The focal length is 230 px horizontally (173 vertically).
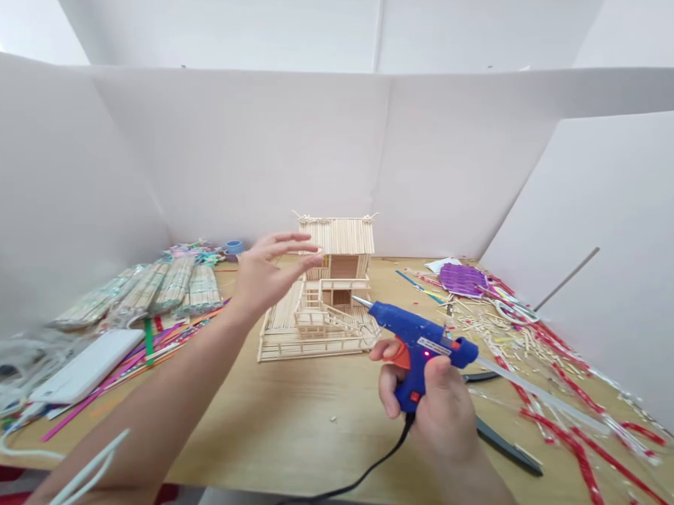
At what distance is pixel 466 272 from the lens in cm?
70.2

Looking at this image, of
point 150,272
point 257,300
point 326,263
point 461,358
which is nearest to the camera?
point 461,358

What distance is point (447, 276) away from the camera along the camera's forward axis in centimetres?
68.6

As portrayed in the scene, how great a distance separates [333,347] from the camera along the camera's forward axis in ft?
1.50

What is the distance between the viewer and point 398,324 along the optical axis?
220mm

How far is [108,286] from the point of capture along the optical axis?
594 mm

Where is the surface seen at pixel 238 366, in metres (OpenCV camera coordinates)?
(-0.177, 0.273, 0.440)

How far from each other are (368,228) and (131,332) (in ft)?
1.82

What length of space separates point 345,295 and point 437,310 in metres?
0.23

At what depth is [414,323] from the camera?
0.21 m

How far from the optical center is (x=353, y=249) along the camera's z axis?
470 mm

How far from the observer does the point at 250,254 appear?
0.26 metres

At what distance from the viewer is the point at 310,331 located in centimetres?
47.6

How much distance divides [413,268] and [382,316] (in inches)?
21.57

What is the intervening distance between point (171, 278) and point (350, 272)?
452mm

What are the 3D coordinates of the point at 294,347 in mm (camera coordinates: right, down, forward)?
(-79, 235, 451)

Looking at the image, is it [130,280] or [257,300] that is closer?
[257,300]

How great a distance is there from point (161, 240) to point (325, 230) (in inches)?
25.06

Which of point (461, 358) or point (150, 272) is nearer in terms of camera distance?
point (461, 358)

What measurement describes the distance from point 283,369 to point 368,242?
0.35 meters

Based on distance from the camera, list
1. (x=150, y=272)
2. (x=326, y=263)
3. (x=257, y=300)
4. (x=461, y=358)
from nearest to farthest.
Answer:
(x=461, y=358) < (x=257, y=300) < (x=326, y=263) < (x=150, y=272)

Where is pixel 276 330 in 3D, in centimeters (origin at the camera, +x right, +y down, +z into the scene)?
(-12.7, 21.9, 51.4)
